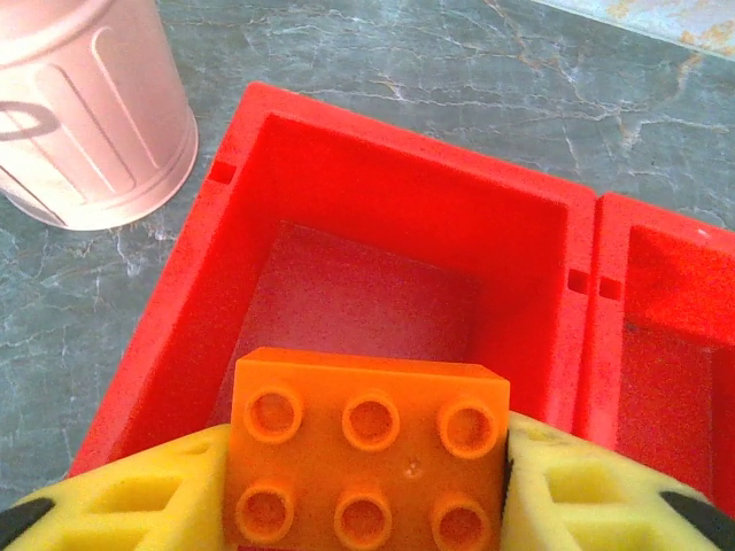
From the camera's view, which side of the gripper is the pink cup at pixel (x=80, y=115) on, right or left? left
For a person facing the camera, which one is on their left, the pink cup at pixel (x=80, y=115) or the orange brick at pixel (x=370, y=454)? the orange brick
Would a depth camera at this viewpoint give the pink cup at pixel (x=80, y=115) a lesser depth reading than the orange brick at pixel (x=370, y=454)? no
